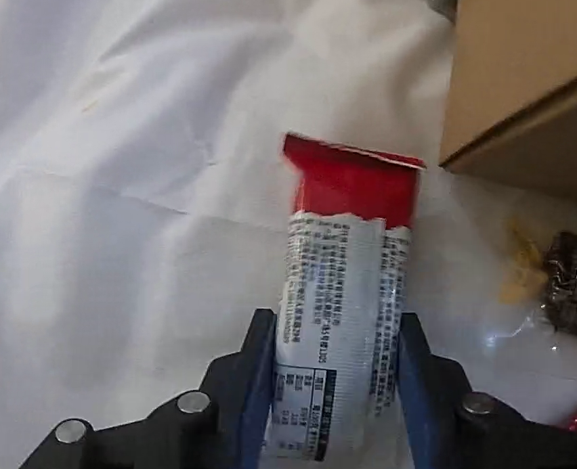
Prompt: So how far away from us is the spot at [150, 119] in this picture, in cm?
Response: 14.0 centimeters.

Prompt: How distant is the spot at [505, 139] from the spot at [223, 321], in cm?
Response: Looks like 9.2 centimeters.

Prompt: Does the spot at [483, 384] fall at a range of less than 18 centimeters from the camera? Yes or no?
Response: yes

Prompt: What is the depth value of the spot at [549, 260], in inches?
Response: About 4.6 inches from the camera.

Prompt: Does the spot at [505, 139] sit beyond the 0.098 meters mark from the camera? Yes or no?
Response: no

